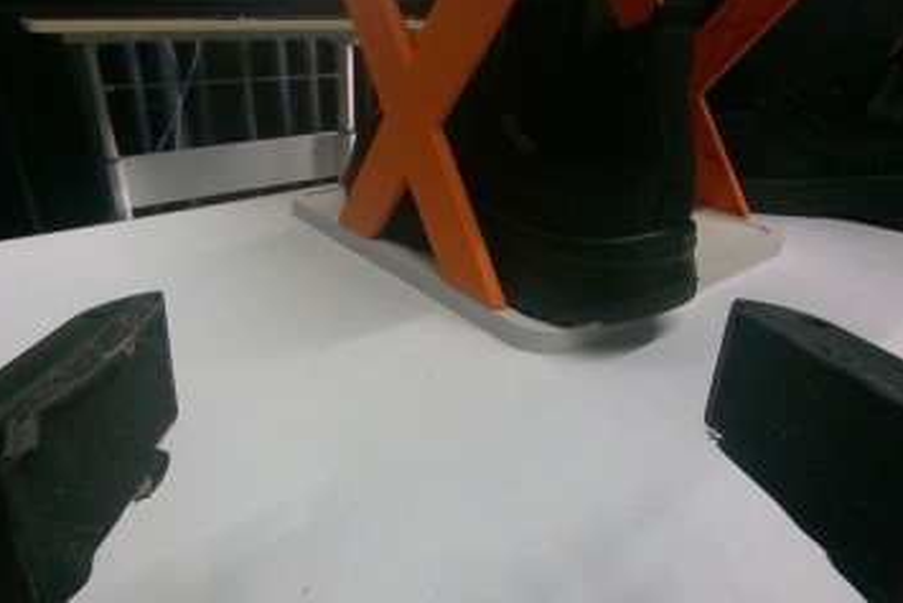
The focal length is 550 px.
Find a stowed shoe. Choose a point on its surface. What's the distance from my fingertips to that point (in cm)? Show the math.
Where the fingertips would meet: at (436, 335), depth ≈ 11.4 cm
Stowed shoe: at (571, 133), depth ≈ 25.3 cm
Forward = object depth - fingertip depth = 25.3 - 11.4 = 13.9 cm
Right of the fingertips ≈ 7.4 cm
Down from the fingertips ≈ -8.3 cm
Straight-line distance = √(forward² + right² + down²) = √(13.9² + 7.4² + (-8.3)²) = 17.8 cm
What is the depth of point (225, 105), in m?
2.02
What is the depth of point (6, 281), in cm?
31.1
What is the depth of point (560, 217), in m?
0.24
